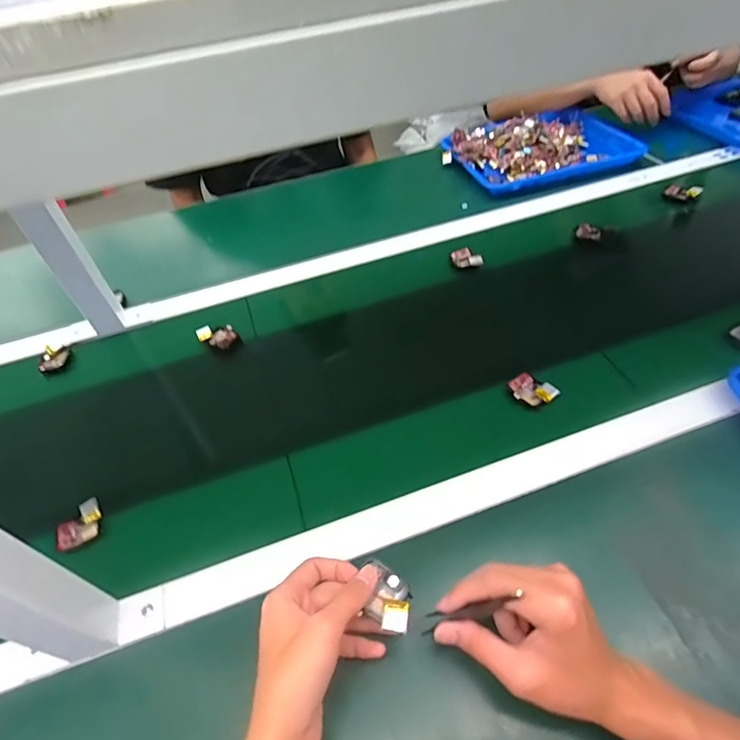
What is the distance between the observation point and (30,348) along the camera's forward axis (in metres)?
0.65

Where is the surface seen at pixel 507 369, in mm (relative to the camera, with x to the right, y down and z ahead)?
(373, -1, 1271)

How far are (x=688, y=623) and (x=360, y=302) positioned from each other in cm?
97.0

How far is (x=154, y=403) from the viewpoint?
0.84m

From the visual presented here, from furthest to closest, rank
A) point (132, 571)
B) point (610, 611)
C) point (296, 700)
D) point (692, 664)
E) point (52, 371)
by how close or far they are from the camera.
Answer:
point (52, 371) > point (132, 571) > point (610, 611) > point (692, 664) > point (296, 700)

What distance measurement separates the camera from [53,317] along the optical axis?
0.99 metres

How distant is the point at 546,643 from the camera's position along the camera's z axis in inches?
12.47

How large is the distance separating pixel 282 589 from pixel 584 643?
21.6cm

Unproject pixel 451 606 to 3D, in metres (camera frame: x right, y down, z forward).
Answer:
(0.060, 0.173, 0.343)

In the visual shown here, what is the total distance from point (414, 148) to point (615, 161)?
1.65 meters

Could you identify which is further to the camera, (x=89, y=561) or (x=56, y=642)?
(x=89, y=561)

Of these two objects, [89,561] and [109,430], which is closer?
[89,561]

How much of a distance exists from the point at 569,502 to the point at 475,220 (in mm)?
497

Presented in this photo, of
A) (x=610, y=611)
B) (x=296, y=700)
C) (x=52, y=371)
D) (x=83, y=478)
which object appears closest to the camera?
(x=296, y=700)

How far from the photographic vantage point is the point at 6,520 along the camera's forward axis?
28.20 inches

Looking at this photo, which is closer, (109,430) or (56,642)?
(56,642)

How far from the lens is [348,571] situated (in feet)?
1.28

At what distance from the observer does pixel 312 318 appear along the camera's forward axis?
4.129ft

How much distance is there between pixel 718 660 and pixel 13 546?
528 millimetres

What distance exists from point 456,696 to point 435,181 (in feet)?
2.83

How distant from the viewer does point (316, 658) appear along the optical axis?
12.42 inches

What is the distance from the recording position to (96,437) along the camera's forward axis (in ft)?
2.63

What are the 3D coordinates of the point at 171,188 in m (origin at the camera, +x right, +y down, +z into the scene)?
(-0.454, -0.417, 1.072)
